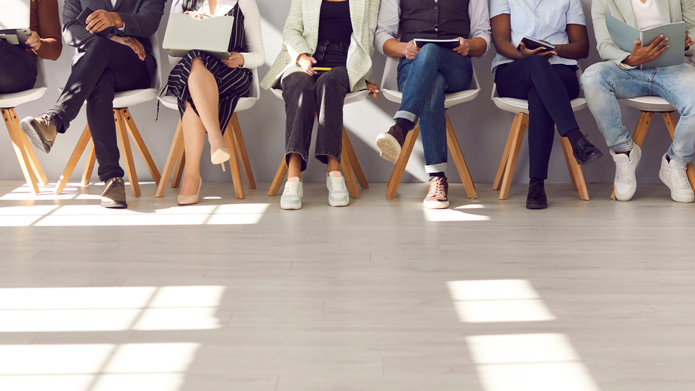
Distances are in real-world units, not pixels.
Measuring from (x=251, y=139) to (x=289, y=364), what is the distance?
2.47 metres

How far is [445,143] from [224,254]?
1.30 m

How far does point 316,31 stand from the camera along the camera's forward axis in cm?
303

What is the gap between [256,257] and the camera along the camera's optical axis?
1.99 meters

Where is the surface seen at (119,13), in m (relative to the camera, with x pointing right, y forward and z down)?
(-1.13, 2.93, -0.90)

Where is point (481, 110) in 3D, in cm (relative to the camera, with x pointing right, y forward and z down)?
(78, 347, -49)

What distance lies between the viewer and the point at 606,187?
11.0ft

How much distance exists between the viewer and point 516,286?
5.58 ft

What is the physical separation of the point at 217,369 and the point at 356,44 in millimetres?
2125

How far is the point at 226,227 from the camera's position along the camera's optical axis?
7.92 ft

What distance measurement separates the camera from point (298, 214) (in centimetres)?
267

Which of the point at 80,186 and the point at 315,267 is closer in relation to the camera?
the point at 315,267

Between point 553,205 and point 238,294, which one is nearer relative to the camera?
point 238,294

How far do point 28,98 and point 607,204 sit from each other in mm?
2971

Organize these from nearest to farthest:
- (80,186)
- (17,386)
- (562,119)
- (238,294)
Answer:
(17,386), (238,294), (562,119), (80,186)

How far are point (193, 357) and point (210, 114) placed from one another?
1.74m

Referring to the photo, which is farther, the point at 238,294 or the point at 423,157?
the point at 423,157

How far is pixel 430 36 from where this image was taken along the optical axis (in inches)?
122

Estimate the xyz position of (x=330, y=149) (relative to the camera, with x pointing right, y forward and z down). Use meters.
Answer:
(-0.08, 2.82, -0.22)

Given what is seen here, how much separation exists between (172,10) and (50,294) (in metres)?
1.81

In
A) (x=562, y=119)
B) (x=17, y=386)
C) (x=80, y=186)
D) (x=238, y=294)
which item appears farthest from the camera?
(x=80, y=186)

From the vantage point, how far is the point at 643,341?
1336 millimetres

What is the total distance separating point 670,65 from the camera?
9.46 ft
